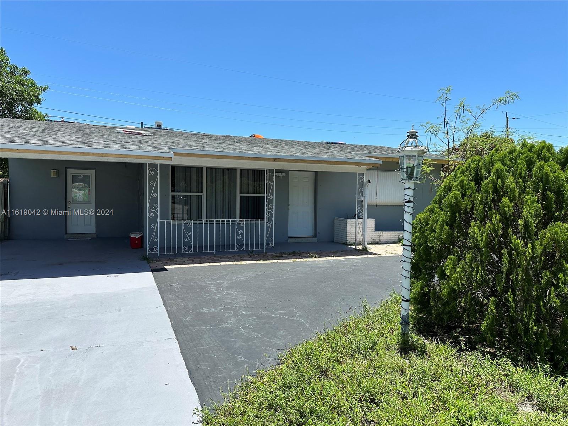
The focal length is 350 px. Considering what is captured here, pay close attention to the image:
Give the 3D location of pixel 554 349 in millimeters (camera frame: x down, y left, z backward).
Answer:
(1180, -2331, -2980)

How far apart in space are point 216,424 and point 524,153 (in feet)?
12.3

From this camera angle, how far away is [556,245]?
293 cm

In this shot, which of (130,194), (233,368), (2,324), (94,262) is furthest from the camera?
(130,194)

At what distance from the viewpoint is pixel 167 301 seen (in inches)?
204

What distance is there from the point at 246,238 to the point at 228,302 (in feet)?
16.9

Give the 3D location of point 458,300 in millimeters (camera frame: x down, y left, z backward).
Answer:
(888, -1775, -3523)

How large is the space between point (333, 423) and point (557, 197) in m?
2.80

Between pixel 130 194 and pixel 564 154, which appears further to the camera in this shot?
pixel 130 194

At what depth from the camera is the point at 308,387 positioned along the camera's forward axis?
8.70 ft

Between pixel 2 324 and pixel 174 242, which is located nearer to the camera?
pixel 2 324

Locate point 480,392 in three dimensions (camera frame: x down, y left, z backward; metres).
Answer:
(1.37, -1.50, -2.64)

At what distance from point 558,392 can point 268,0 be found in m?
13.4

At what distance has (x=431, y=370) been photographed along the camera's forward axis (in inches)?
115

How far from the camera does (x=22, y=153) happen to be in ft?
22.0

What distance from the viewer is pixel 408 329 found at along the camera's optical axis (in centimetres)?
355

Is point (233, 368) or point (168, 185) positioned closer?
point (233, 368)

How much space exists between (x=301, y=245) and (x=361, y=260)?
2.25 metres

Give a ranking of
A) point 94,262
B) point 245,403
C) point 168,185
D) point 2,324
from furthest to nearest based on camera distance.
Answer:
point 168,185
point 94,262
point 2,324
point 245,403

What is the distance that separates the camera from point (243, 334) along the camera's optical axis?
4.00 meters

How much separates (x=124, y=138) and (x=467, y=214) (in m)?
8.35

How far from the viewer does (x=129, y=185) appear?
37.6 feet

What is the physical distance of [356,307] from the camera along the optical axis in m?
5.06
